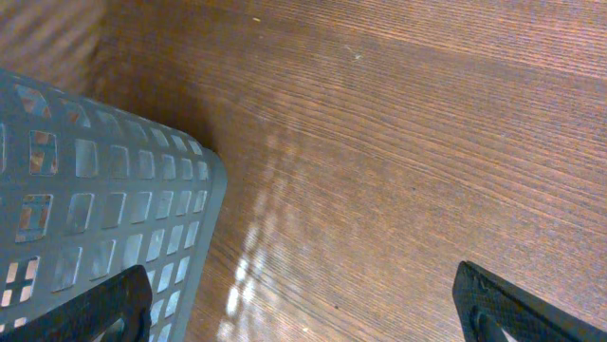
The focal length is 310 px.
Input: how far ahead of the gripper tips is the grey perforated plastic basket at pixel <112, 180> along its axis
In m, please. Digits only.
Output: 0.104
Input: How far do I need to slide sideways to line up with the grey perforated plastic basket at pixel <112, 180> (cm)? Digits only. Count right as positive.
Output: -12.3
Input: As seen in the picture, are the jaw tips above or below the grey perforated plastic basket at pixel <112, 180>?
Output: below
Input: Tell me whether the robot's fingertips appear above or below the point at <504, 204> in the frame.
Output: below
